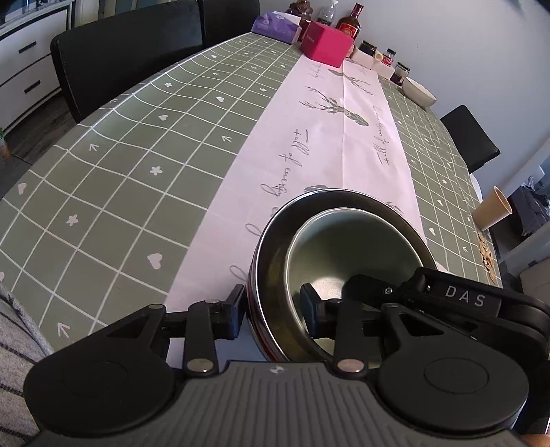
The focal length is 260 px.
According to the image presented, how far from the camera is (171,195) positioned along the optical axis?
0.800ft

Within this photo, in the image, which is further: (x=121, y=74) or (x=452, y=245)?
(x=452, y=245)

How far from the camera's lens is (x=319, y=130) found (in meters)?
0.40

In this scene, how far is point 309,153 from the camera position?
0.35 meters

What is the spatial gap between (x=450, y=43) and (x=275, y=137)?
1.08 m

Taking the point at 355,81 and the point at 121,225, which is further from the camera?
the point at 355,81

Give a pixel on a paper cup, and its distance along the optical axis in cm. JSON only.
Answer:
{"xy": [493, 213], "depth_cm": 40.3}

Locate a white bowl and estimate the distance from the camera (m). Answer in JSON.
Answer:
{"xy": [419, 91], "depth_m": 0.722}

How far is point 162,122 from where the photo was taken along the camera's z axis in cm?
29.8

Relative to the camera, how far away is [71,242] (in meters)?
0.18

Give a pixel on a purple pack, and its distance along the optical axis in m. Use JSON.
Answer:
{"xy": [275, 25], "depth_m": 0.651}

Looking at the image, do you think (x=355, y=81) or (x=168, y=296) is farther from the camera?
(x=355, y=81)

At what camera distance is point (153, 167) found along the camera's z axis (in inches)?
10.03

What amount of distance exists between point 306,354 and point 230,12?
891 mm

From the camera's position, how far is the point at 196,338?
0.241ft

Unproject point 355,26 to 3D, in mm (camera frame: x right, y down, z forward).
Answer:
(325, -825, 758)

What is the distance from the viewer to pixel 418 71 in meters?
0.86

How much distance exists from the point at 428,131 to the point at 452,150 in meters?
0.10

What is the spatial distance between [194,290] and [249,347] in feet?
0.21

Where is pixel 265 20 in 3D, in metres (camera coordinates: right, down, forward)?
(-0.034, -0.695, 0.644)

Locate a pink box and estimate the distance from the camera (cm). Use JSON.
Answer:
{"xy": [327, 43], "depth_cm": 61.1}
